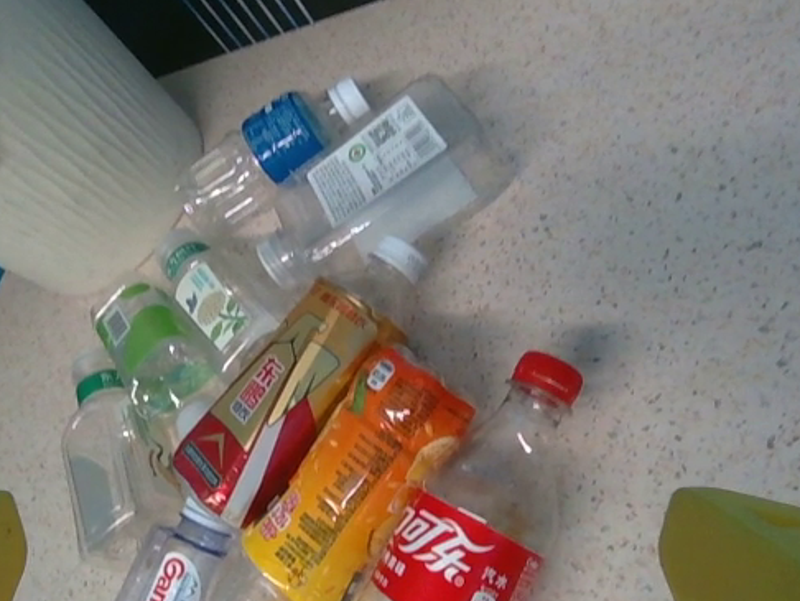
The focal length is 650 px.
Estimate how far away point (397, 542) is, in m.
0.27
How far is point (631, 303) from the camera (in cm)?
32.8
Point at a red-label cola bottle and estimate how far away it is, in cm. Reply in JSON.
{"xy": [456, 568], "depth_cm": 25.3}
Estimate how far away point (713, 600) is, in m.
0.08
